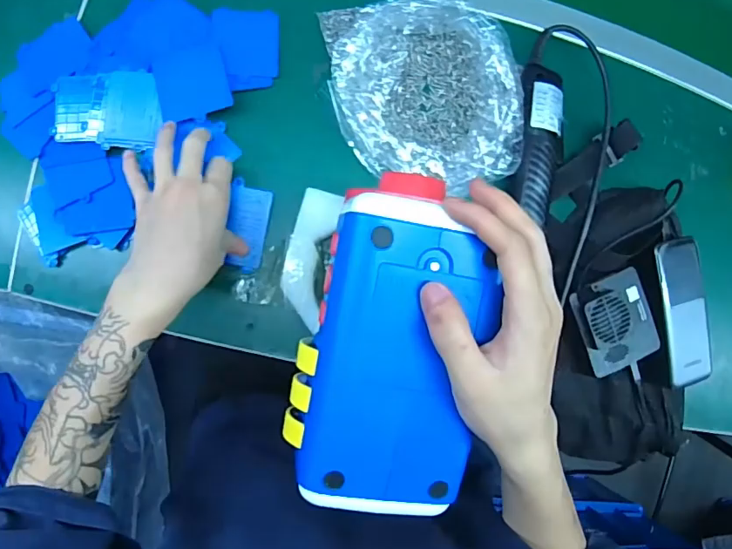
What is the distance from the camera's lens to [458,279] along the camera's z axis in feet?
0.946

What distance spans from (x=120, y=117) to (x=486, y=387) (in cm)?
36.1

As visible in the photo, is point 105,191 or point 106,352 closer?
point 106,352

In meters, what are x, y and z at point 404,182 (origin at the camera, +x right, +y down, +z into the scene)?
(0.025, -0.059, 0.346)

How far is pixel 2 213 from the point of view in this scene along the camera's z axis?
415 mm

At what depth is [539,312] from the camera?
268mm

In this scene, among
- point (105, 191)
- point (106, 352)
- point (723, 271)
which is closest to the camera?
point (106, 352)

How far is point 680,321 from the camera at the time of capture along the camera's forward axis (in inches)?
16.41

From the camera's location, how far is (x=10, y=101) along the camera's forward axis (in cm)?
41.5

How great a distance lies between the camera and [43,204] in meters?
0.416

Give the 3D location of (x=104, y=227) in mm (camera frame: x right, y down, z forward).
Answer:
(-222, -42, 419)

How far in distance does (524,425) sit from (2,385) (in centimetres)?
97.3

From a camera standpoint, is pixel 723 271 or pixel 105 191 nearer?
pixel 105 191

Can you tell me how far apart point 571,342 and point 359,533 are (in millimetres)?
248

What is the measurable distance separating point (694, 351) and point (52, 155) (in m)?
0.595

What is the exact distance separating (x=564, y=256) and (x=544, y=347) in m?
0.217

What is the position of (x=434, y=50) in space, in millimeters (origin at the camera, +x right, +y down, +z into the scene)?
(66, -199, 452)

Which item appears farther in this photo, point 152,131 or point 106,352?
point 152,131

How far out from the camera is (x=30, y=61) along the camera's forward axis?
419mm

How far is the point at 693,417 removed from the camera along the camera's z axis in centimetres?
45.7

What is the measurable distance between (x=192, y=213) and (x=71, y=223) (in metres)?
0.147

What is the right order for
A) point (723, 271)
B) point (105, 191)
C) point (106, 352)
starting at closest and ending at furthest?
point (106, 352) < point (105, 191) < point (723, 271)

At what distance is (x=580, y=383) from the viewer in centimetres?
45.3
